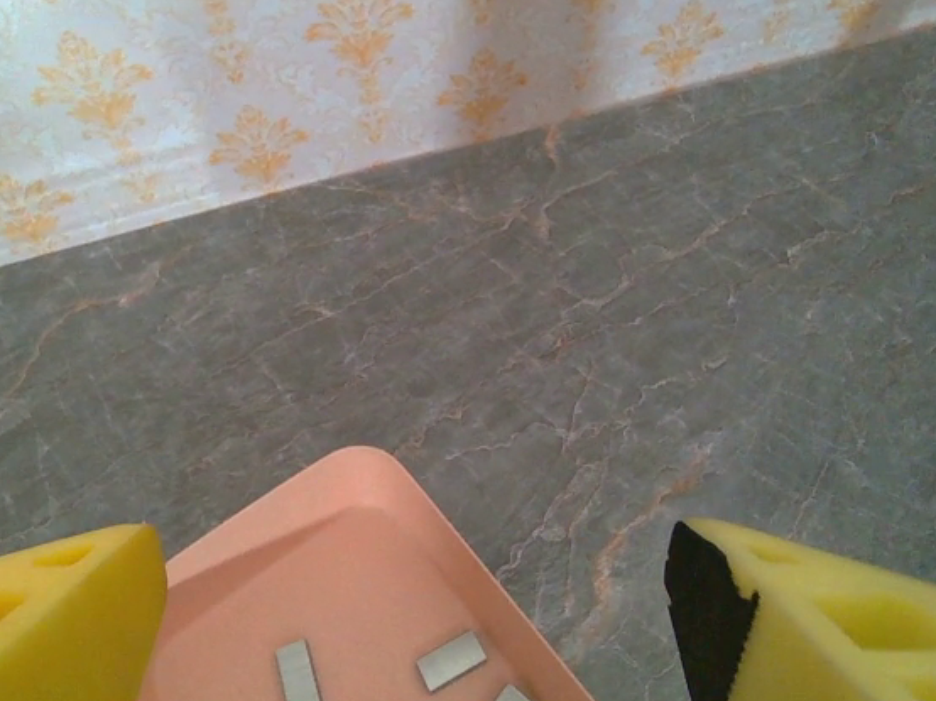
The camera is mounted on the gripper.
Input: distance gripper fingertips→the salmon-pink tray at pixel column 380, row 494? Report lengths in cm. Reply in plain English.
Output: The gap is 19.6 cm.
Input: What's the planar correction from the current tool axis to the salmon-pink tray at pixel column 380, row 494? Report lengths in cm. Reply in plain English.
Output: It's 1.3 cm to the left and 12.3 cm down.
